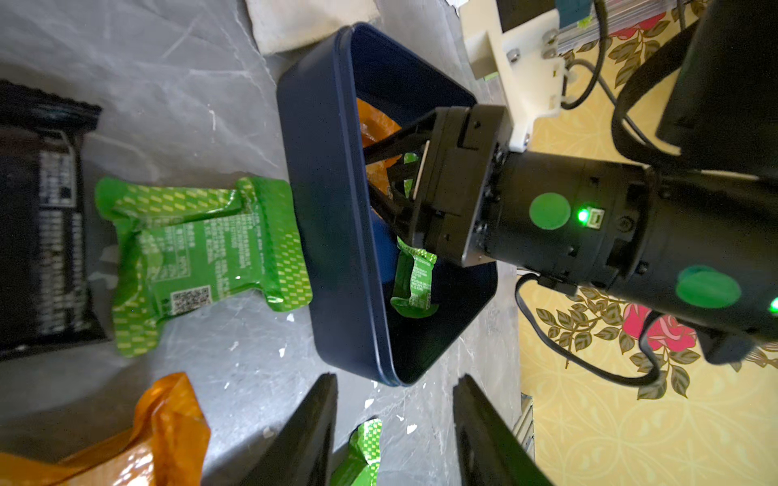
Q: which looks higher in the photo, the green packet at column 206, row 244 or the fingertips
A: the green packet at column 206, row 244
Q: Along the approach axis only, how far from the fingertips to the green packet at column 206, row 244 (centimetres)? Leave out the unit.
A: 4.0
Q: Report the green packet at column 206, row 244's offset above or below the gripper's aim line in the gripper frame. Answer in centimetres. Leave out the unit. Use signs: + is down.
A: -3.3
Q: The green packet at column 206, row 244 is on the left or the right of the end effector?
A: left
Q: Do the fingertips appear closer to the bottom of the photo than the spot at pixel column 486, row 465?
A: no
